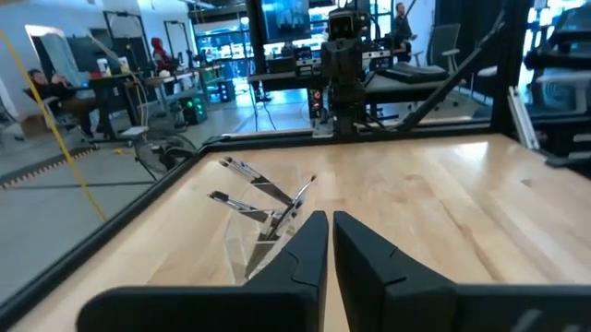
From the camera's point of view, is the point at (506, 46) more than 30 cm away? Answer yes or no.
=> yes
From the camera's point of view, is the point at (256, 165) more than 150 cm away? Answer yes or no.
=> no
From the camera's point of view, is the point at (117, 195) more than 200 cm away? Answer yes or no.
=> yes
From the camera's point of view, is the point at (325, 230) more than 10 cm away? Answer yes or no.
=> no
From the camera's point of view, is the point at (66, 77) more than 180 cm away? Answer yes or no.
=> yes
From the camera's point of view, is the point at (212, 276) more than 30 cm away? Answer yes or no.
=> yes
